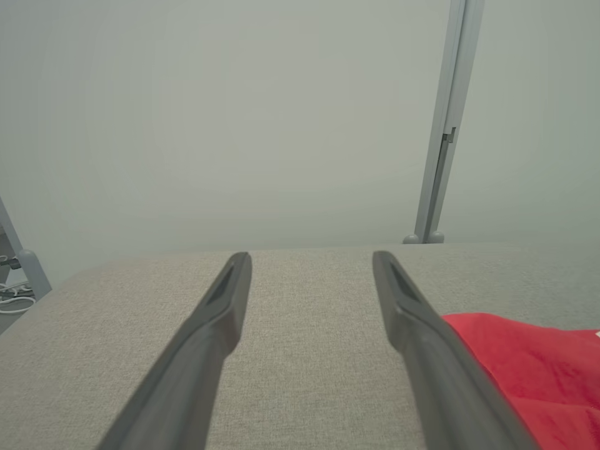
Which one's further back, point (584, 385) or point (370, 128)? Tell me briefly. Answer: I'd go with point (370, 128).
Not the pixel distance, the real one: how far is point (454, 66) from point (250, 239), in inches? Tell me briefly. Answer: Somewhere around 23.7 inches.
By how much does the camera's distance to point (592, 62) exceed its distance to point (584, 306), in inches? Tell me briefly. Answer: Approximately 12.3 inches.
